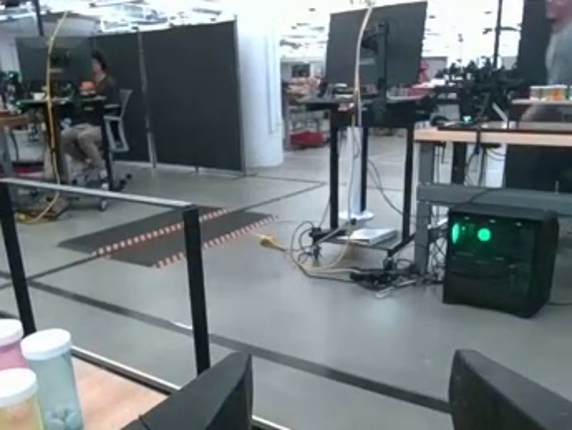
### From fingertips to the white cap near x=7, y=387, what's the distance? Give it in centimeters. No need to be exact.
22 cm

